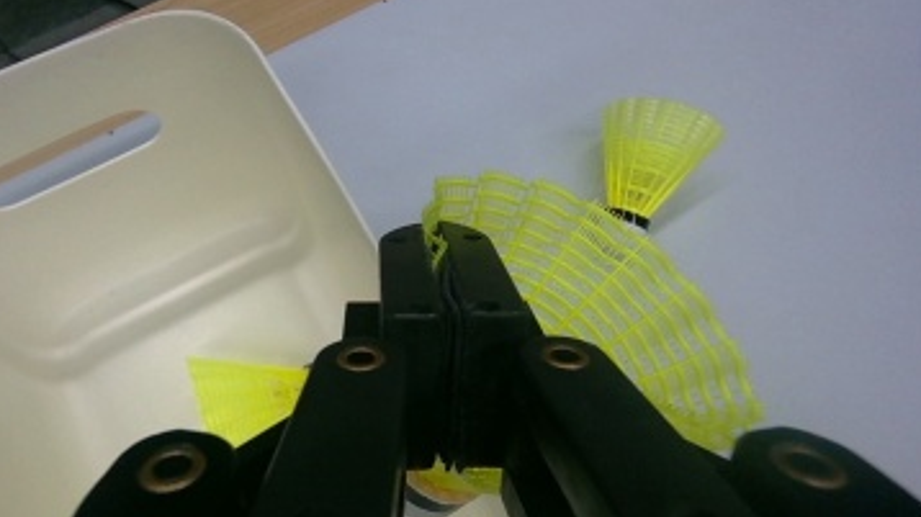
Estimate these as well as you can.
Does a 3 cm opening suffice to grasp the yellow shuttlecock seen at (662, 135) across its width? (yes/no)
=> No
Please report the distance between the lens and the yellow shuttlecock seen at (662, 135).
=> 292 mm
